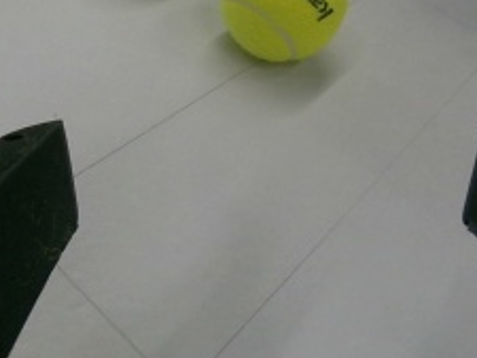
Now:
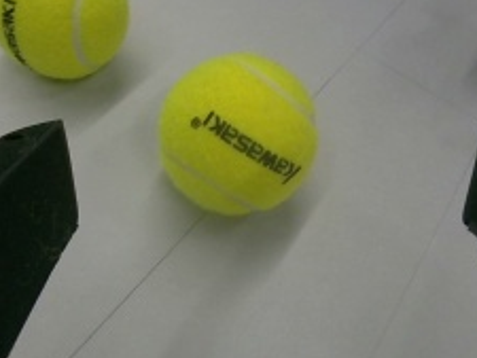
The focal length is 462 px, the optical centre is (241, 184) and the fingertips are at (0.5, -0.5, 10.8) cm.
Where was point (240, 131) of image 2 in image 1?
out of view
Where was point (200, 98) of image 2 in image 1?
out of view
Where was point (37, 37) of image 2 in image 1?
out of view
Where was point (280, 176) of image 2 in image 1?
[316, 12]
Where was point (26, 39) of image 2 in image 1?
out of view
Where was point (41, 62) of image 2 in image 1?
out of view
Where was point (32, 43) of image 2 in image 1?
out of view
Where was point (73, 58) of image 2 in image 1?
out of view
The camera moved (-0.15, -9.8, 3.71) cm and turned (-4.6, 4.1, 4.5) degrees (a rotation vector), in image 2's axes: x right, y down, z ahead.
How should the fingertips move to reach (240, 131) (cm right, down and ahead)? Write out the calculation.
Same point in image 1: out of view, so can't triangulate
Depth ≈ 16.5 cm
Right of the camera = (x - centre x) · depth / focal length = (240 - 241) · 16.5 / 462 = 0.0 cm
Down from the camera = (y - centre y) · depth / focal length = (131 - 184) · 16.5 / 462 = -1.9 cm
Offset = (right, down, depth) - fingertips = (0.0, -1.9, 16.5) - (0.5, -0.5, 10.8) = (-0.5, -1.4, 5.7) cm
Between the fingers? no
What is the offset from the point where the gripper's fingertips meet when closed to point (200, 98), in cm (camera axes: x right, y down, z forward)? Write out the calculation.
Same point in image 1: out of view, so can't triangulate
Depth ≈ 16.9 cm
Right of the camera = (x - centre x) · depth / focal length = (200 - 241) · 16.9 / 462 = -1.5 cm
Down from the camera = (y - centre y) · depth / focal length = (98 - 184) · 16.9 / 462 = -3.1 cm
Offset = (right, down, depth) - fingertips = (-1.5, -3.1, 16.9) - (0.5, -0.5, 10.8) = (-2.0, -2.6, 6.1) cm
Between the fingers? no
